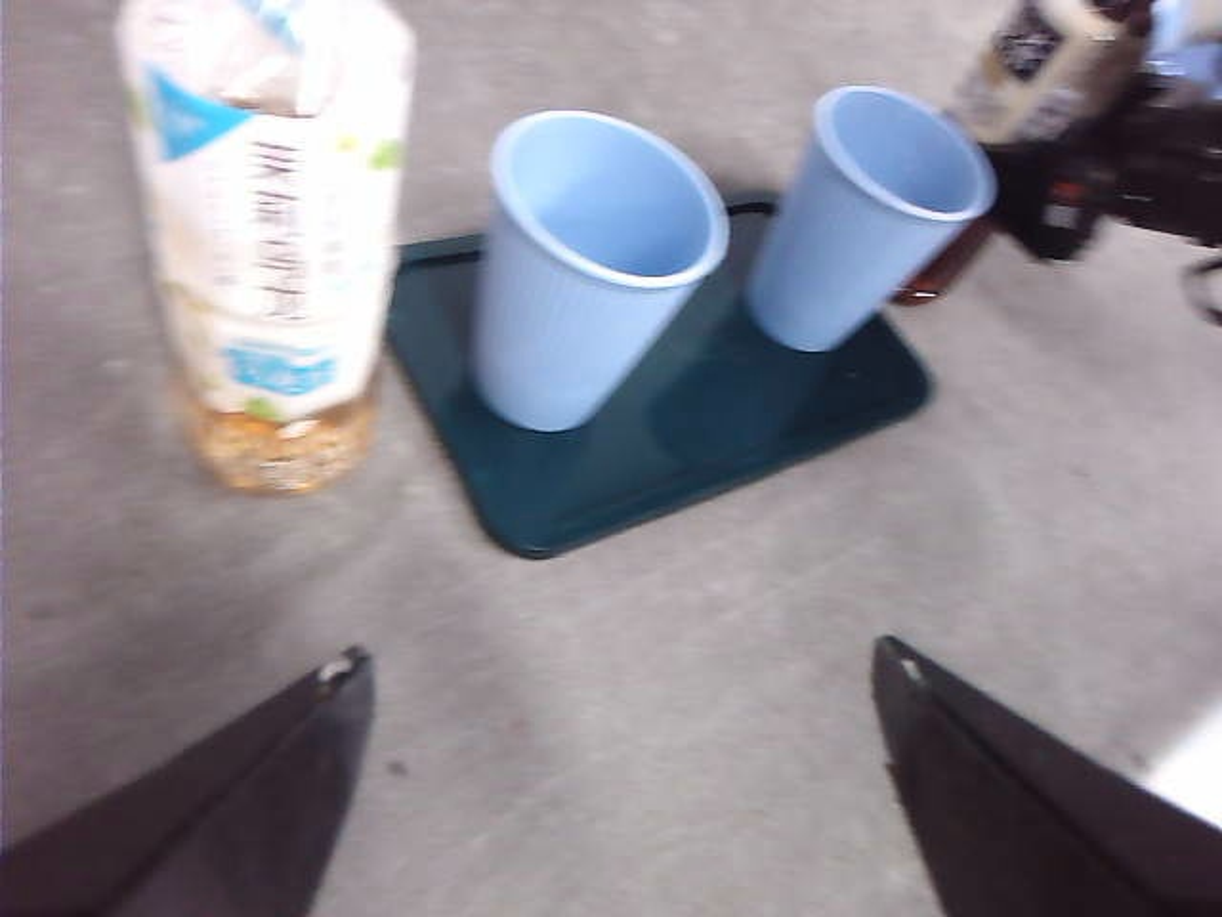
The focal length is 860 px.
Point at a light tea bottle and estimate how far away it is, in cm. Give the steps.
Pixel: (268, 232)
Opposite edges: (149, 246), (396, 246)
Apparent size = 396 − 149 = 247 px
Physical size ≈ 6.5 cm
Distance = focal length × physical size ÷ apparent size = 860 × 6.5 ÷ 247 = 22.6 cm
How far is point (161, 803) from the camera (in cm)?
8.2
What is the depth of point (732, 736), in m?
0.328
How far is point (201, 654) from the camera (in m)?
0.285
